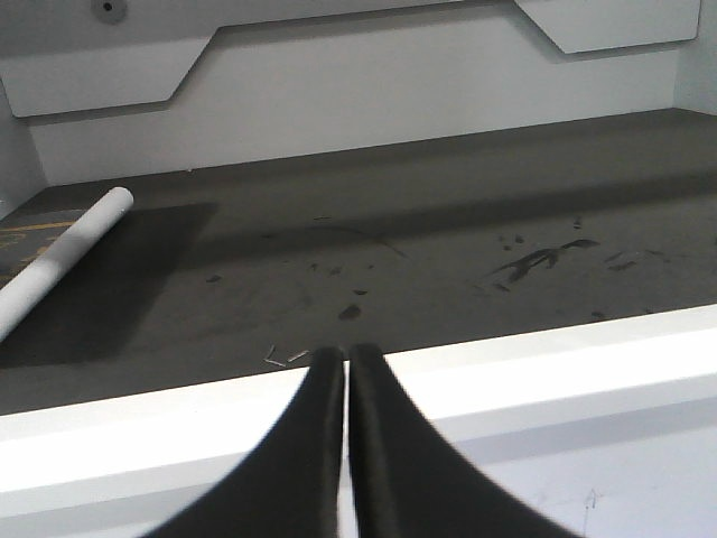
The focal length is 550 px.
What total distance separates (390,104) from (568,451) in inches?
30.93

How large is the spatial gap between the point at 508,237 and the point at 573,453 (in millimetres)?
271

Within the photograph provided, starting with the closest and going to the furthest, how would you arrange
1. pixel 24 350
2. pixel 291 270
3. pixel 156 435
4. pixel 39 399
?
1. pixel 156 435
2. pixel 39 399
3. pixel 24 350
4. pixel 291 270

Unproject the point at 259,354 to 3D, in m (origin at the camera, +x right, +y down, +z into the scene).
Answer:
(-0.069, 0.086, 0.429)

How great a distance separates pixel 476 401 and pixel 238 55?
0.81 metres

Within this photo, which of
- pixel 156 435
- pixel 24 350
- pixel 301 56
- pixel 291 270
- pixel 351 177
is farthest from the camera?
pixel 301 56

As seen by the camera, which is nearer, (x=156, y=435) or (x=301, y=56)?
(x=156, y=435)

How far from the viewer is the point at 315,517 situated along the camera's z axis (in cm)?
6.1

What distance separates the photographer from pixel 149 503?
33.3cm

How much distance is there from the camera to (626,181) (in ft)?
2.37

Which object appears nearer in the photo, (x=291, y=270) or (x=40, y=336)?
(x=40, y=336)

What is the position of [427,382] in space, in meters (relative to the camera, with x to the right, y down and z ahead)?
(0.050, 0.088, 0.347)

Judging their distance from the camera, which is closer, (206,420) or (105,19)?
(206,420)

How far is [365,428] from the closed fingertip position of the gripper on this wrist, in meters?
0.04

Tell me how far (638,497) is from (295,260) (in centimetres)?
36.6

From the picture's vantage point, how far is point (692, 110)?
1.07m

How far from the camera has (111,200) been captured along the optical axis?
2.445 ft

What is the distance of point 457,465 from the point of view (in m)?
0.07

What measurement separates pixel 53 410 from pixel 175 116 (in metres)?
0.74

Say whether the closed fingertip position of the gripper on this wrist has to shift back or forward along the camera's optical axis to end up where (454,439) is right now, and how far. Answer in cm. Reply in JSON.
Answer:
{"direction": "forward", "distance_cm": 21.8}

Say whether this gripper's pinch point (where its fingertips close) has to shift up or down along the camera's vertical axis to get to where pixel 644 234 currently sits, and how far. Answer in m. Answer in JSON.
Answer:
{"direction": "up", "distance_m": 0.039}

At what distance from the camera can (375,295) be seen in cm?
49.8

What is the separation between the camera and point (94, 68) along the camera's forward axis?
93.3 cm

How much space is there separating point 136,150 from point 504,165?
655mm

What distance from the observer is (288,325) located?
465 mm

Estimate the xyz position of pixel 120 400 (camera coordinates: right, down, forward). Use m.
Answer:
(-0.147, 0.102, 0.359)

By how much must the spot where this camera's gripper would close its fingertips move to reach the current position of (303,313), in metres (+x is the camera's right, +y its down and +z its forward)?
(-0.039, 0.031, 0.361)
